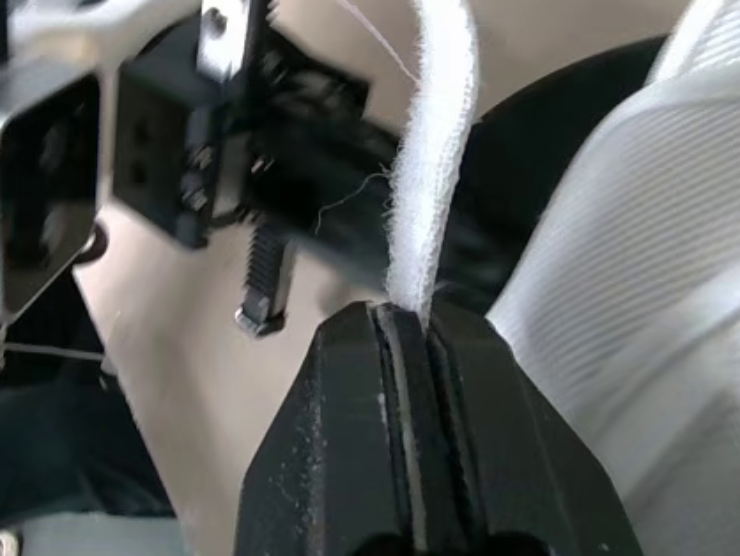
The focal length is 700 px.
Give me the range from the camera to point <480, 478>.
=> Looks like 6.1 cm.
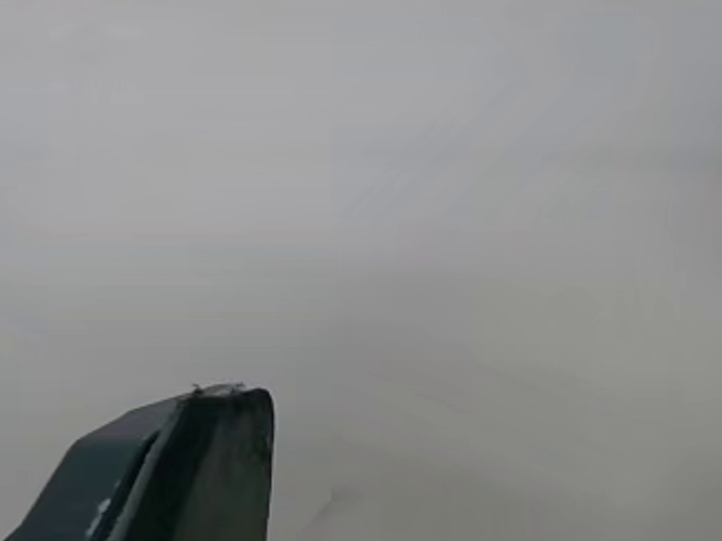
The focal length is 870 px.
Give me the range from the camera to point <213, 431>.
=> Looks like 8.2 cm.
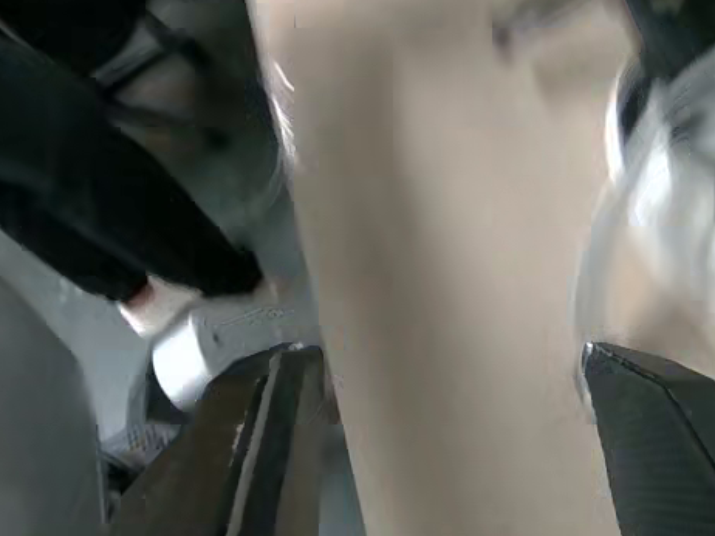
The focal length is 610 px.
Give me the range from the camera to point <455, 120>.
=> Looks like 23.4 cm.
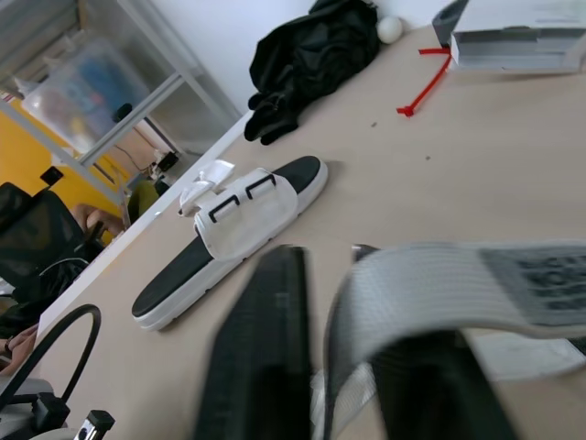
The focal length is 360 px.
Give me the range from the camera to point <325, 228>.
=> Looks like 32.6 cm.
